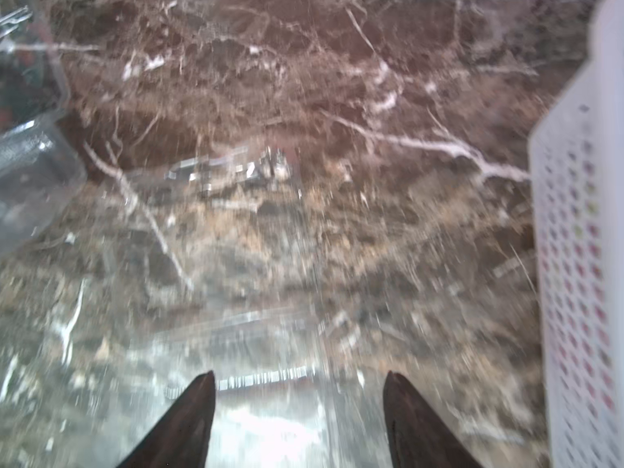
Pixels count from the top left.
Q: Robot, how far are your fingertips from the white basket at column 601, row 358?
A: 186 millimetres
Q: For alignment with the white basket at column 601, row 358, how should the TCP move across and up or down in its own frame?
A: 174 millimetres to the right, 44 millimetres down
